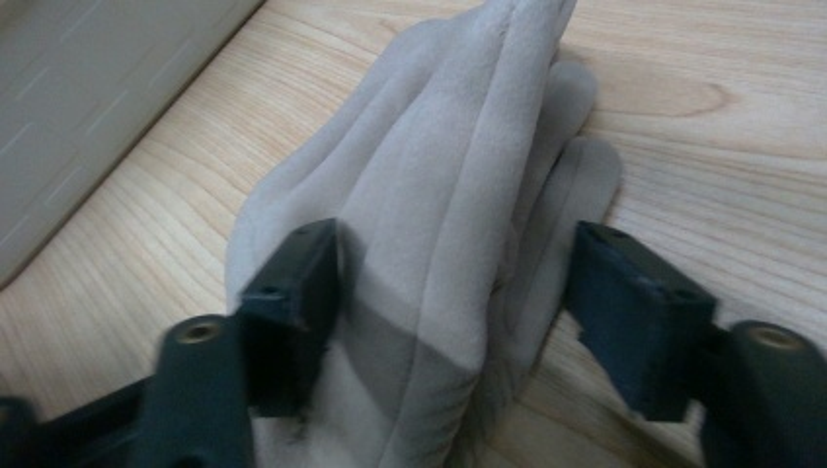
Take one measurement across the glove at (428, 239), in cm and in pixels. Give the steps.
Physical span ≈ 7.6 cm
Endpoints: (276, 167), (558, 301)
Apparent span = √((558 − 276)² + (301 − 167)²) = 312 px
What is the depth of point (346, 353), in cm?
8.2
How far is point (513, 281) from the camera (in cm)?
9.2
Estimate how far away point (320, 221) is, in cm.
9.4
